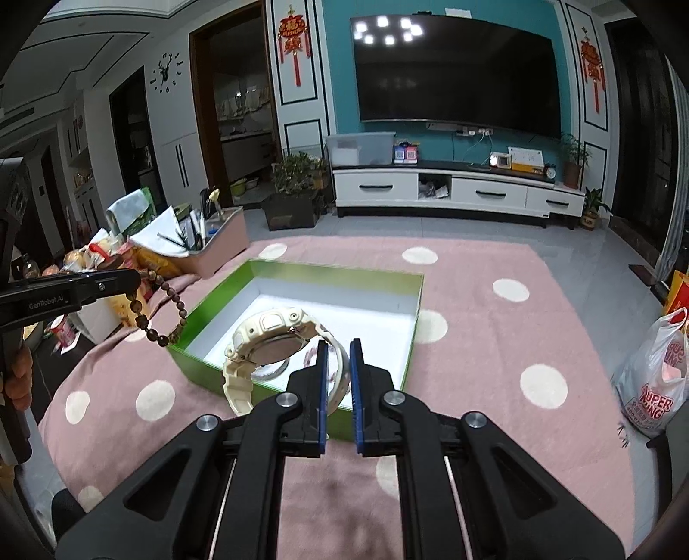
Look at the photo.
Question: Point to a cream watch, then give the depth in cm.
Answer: column 275, row 340, 12.6 centimetres

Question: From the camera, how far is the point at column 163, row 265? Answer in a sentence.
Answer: The distance between the camera and the point at column 163, row 265 comes out to 48.9 centimetres.

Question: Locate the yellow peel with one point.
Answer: I can't see the yellow peel here.

